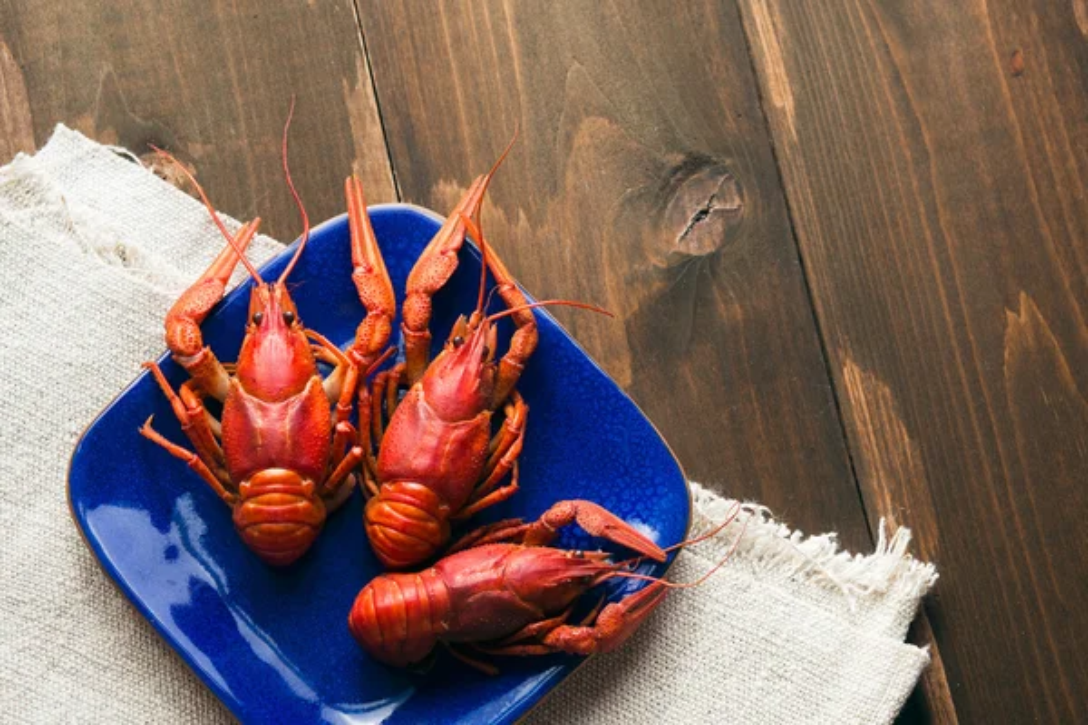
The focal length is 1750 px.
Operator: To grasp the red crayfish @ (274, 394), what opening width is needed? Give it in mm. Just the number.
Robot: 61
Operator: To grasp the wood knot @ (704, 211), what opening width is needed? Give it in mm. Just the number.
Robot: 22
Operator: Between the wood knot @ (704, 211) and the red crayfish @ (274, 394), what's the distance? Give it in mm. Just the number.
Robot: 156
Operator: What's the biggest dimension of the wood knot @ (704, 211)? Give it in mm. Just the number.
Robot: 33
